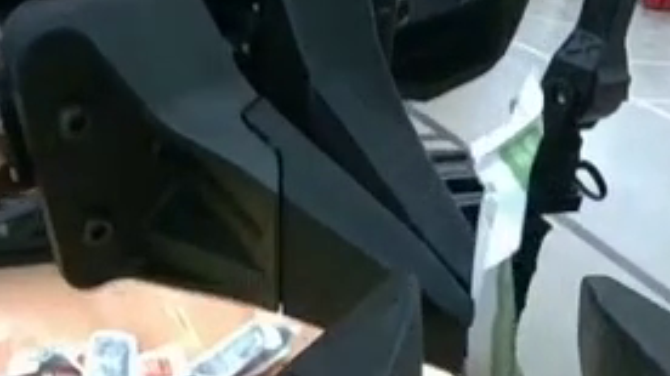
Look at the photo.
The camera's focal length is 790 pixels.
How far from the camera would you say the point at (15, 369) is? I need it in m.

about 0.450m

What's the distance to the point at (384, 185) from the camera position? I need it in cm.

about 12.4cm

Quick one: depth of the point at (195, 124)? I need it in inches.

about 4.8in

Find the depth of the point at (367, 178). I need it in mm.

about 126mm

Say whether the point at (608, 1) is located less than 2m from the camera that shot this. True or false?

true

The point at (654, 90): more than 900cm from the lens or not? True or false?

false

